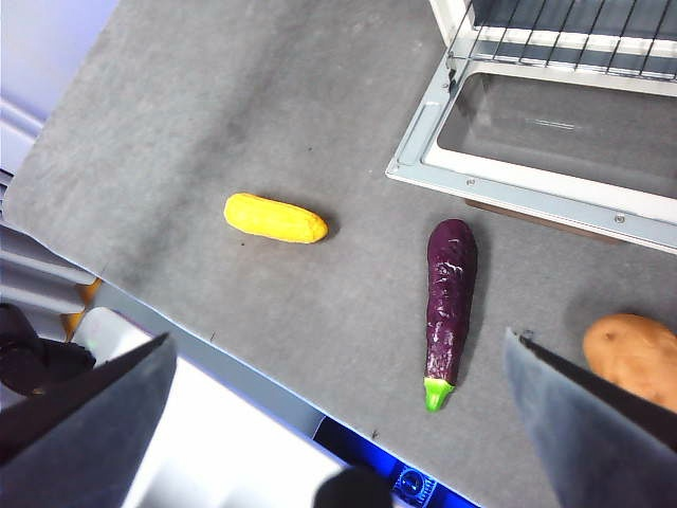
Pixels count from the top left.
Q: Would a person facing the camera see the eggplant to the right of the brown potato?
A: yes
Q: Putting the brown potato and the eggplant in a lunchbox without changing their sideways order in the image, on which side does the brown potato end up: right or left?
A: right
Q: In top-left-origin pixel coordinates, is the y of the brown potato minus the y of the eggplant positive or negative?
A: positive
